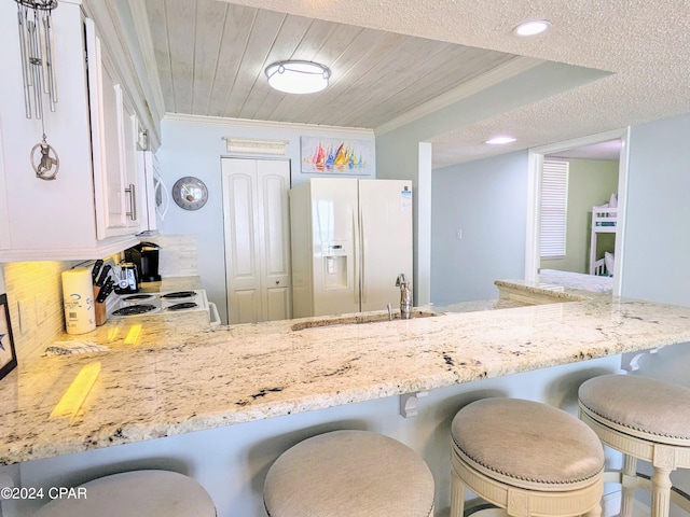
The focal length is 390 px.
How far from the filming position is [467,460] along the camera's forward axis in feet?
3.60

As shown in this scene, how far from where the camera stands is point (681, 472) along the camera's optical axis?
178 cm

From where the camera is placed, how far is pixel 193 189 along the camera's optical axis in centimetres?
349

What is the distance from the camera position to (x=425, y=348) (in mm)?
1119

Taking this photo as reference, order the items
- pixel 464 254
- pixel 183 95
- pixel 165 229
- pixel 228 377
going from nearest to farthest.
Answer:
pixel 228 377, pixel 183 95, pixel 165 229, pixel 464 254

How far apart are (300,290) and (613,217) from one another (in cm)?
482

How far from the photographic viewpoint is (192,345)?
1179mm

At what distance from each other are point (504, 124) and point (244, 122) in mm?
2238

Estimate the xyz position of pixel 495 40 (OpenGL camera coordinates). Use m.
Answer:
(0.53, 0.77, -1.37)

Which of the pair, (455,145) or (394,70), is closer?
(394,70)

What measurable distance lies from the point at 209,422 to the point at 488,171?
395cm

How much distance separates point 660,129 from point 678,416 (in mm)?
1955

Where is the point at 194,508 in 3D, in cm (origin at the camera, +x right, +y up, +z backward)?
(-32, -53, -82)

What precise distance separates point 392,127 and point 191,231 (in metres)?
2.09

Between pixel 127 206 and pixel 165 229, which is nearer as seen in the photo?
pixel 127 206

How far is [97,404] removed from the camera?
2.64ft

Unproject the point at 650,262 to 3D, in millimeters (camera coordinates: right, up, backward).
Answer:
(1928, -24, -2457)

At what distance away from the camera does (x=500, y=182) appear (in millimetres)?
3920

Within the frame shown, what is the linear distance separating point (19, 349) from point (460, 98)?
2719 millimetres

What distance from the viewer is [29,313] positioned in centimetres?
117

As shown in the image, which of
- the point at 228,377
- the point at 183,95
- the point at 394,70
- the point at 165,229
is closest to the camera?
the point at 228,377

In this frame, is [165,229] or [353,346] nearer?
[353,346]

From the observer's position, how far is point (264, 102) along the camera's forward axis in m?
3.06
